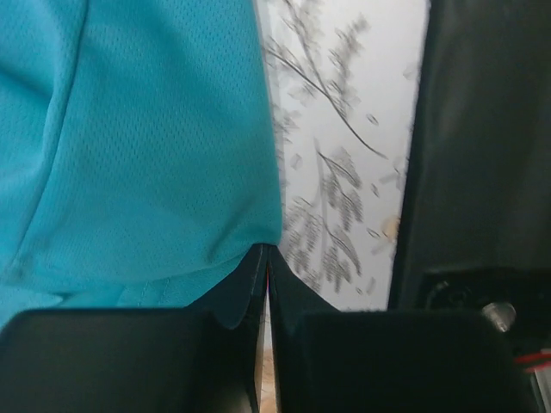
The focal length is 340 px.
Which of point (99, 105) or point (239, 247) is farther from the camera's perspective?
point (239, 247)

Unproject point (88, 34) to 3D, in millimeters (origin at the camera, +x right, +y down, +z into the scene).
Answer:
(-63, -61, 116)

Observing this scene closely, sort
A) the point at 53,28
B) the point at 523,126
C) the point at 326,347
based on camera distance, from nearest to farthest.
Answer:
the point at 326,347, the point at 53,28, the point at 523,126

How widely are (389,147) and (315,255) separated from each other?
0.058 metres

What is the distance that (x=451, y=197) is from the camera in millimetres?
147

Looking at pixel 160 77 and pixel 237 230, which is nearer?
pixel 160 77

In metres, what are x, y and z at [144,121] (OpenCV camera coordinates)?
(-0.047, -0.033, 0.126)

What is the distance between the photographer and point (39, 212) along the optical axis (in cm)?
13.8

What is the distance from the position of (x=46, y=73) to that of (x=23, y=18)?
1.8cm

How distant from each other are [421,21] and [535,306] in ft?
0.503

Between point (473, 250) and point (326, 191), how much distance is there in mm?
79

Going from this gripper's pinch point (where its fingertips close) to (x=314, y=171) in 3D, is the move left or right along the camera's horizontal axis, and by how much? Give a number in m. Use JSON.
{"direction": "right", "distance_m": 0.020}

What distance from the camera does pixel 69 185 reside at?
133 millimetres

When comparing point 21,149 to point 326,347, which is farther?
point 21,149

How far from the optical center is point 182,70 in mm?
121

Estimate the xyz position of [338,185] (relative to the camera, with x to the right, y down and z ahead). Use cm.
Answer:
(2.9, -1.0, 14.2)

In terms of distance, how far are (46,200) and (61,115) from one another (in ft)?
0.118

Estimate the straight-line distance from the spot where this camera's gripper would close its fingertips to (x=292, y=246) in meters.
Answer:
0.013

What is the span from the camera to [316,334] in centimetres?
3.2

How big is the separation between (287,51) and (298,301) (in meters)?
0.087

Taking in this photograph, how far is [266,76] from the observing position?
0.123m

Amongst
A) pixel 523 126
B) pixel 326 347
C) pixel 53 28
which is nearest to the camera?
pixel 326 347

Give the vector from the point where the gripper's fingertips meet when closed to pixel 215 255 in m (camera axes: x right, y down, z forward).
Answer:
(-0.022, 0.003, 0.000)

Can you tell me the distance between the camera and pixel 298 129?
0.132 m

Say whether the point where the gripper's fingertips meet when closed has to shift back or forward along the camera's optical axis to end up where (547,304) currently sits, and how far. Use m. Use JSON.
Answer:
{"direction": "forward", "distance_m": 0.021}

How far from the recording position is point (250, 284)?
0.311 ft

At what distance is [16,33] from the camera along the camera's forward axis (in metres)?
0.116
